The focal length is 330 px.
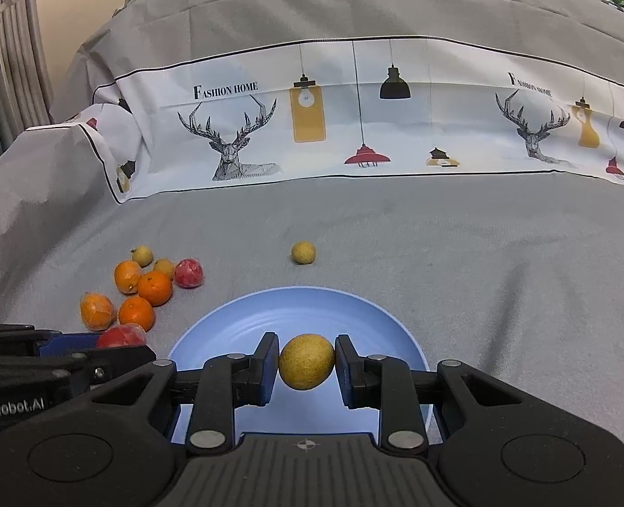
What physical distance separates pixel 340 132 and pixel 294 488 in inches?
24.64

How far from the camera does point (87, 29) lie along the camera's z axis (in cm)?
66.2

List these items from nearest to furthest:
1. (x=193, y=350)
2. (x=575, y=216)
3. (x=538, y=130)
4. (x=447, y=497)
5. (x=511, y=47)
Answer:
(x=447, y=497), (x=193, y=350), (x=575, y=216), (x=511, y=47), (x=538, y=130)

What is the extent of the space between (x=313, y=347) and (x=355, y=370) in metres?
0.032

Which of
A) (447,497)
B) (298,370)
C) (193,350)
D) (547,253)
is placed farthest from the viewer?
(547,253)

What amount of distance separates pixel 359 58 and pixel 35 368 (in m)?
0.634

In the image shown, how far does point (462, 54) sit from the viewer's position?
508mm

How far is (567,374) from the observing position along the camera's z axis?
0.213 meters

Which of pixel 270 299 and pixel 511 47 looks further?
pixel 511 47

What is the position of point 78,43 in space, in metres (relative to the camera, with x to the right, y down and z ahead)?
(-0.696, -0.640, 0.684)

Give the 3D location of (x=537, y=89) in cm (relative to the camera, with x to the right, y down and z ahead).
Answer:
(45.4, -33.3, 51.0)

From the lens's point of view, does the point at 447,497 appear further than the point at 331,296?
No

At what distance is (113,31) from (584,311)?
3.060 feet

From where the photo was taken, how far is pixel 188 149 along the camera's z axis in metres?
0.613

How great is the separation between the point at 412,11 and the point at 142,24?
54.8cm

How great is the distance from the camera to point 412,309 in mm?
304

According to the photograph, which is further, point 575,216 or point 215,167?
point 215,167

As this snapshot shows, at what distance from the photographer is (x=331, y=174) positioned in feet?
1.794

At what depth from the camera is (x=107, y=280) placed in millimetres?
367

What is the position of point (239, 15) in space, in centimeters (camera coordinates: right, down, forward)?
(-13.6, -46.2, 52.5)

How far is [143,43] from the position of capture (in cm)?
53.8

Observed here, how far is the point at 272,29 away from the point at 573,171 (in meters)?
0.657

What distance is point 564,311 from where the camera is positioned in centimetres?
26.8
